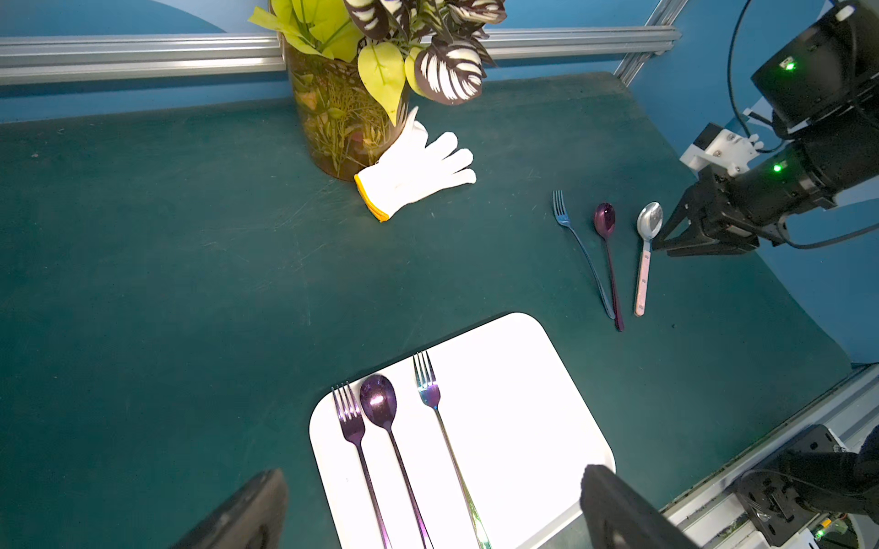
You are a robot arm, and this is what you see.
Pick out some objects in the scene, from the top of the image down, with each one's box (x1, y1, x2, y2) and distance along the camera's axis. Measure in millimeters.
1. potted plant: [249, 0, 506, 181]; 314 mm
2. white glove: [355, 107, 476, 222]; 448 mm
3. blue fork: [553, 190, 615, 319]; 497 mm
4. purple spoon: [594, 202, 624, 332]; 490 mm
5. white tray: [309, 313, 615, 549]; 361 mm
6. purple fork: [412, 351, 491, 549]; 356 mm
7. purple spoon: [359, 374, 433, 549]; 330 mm
8. purple fork: [332, 383, 391, 549]; 330 mm

